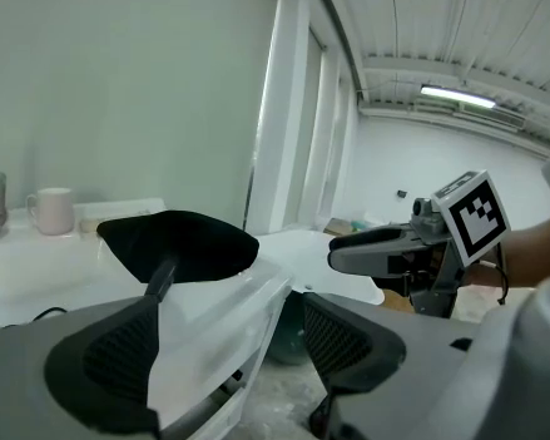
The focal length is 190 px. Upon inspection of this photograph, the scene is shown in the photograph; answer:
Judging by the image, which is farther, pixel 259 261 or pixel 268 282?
pixel 259 261

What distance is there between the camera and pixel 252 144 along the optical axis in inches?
47.86

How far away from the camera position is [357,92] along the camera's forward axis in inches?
125.76

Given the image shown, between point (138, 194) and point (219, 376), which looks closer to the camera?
point (219, 376)

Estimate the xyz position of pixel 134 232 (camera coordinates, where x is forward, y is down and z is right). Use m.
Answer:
(0.307, 0.030, -0.272)

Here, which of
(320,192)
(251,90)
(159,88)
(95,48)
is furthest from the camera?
(320,192)

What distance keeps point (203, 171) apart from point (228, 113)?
366 millimetres

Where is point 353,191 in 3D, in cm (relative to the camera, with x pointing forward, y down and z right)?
(395.5, -57.9, 166.3)

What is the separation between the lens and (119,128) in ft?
1.522

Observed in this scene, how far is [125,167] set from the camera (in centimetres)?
53.0

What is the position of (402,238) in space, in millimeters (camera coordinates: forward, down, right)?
(195, 21, 138)

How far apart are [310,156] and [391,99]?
9.371 feet

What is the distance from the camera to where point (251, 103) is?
1.080m

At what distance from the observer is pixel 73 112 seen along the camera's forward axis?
0.308 metres

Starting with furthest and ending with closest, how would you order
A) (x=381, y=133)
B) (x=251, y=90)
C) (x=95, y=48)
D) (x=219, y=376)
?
(x=381, y=133)
(x=251, y=90)
(x=95, y=48)
(x=219, y=376)

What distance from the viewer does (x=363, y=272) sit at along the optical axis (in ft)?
0.682

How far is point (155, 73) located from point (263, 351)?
954 mm

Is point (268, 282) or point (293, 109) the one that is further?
point (293, 109)

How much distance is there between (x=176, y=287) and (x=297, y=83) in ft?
4.664

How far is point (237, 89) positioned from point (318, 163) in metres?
1.400

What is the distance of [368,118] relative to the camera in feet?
11.945

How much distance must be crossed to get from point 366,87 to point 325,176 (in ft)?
7.549

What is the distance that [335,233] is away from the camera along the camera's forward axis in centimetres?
175.8
